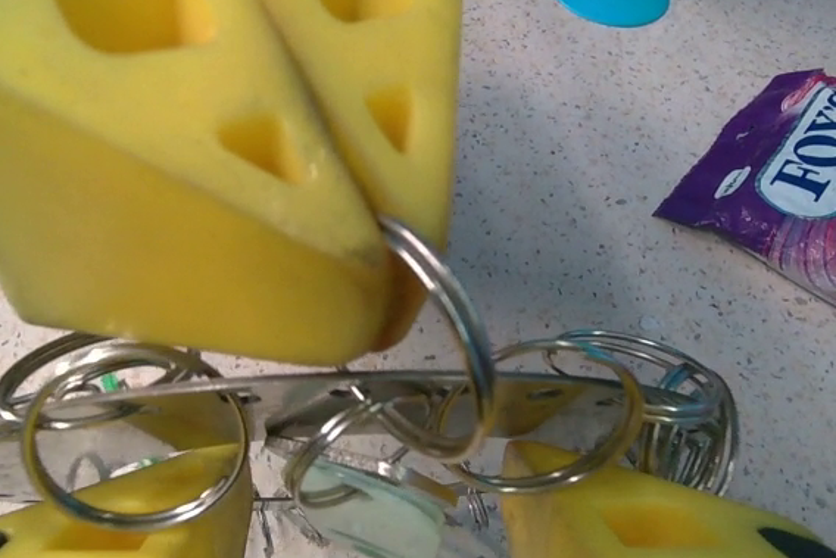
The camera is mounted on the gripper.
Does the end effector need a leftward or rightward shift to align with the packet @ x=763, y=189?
right
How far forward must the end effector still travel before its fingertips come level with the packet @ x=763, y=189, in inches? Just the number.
7
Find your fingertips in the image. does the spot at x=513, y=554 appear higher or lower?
lower
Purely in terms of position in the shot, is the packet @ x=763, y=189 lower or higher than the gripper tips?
higher
